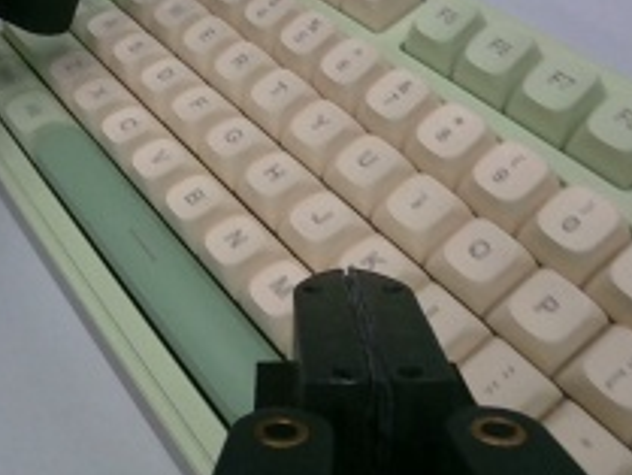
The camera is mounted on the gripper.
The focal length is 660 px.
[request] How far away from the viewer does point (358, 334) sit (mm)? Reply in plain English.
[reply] About 85 millimetres.
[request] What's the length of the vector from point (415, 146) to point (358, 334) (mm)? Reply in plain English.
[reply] That's roughly 90 millimetres.
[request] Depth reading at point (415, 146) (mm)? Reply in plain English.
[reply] Close to 166 millimetres.
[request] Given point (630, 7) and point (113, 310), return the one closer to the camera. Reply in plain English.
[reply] Point (113, 310), it seems.
